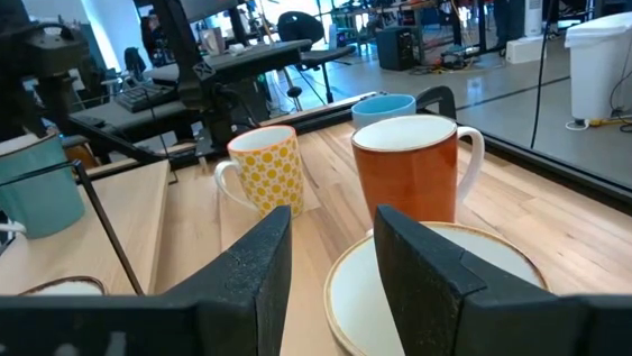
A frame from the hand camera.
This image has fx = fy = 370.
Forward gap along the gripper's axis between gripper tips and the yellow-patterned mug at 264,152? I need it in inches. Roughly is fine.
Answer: 12 inches
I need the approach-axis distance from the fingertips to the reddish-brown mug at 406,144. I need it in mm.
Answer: 199 millimetres
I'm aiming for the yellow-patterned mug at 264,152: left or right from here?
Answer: Left
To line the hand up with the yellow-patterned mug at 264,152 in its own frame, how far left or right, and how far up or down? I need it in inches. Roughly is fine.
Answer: Left 2 inches, then down 3 inches
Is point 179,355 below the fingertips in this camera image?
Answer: Yes
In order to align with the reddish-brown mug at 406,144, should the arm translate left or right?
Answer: Right
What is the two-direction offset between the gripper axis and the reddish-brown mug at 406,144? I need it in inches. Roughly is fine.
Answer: Right 3 inches, then down 2 inches
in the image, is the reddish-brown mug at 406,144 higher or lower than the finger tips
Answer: Higher
